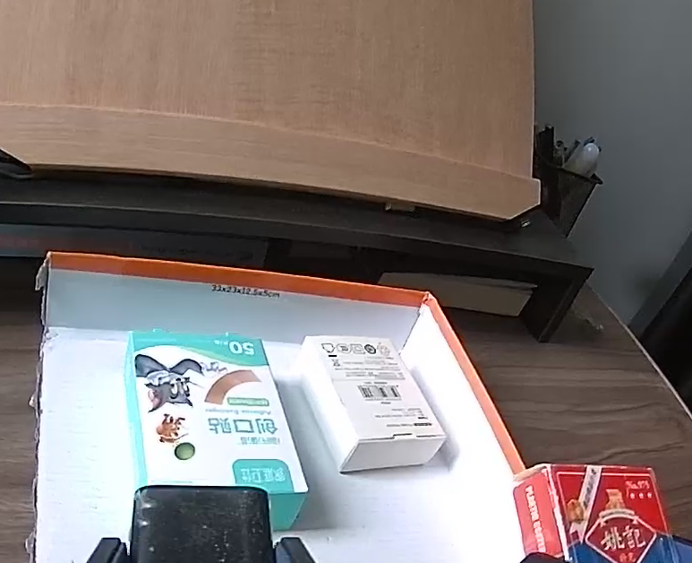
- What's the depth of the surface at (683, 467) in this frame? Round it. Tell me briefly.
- 47 centimeters from the camera.
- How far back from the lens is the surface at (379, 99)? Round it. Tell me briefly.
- The camera is 43 centimeters from the surface at (379, 99).
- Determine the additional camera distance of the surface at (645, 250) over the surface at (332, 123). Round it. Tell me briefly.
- 46 centimeters.
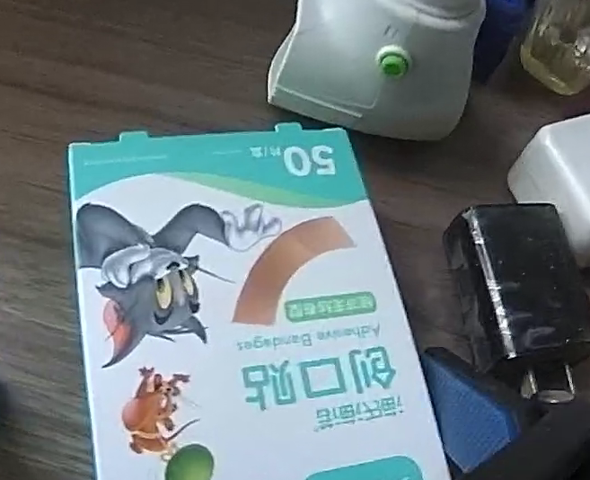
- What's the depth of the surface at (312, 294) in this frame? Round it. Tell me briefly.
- 14 centimeters from the camera.
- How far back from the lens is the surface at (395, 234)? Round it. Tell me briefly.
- The camera is 19 centimeters from the surface at (395, 234).
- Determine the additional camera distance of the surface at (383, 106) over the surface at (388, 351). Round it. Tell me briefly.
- 5 centimeters.
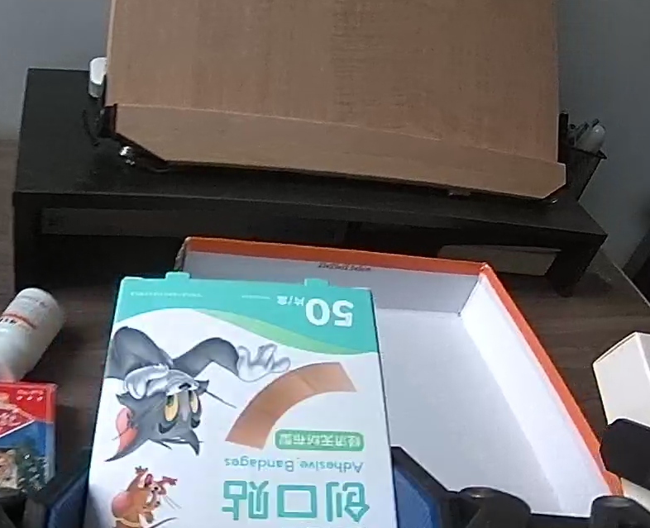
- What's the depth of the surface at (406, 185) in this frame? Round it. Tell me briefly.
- 45 centimeters from the camera.
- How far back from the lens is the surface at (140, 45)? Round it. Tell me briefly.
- The camera is 36 centimeters from the surface at (140, 45).
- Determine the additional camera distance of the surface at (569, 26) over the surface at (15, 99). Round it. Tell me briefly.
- 16 centimeters.
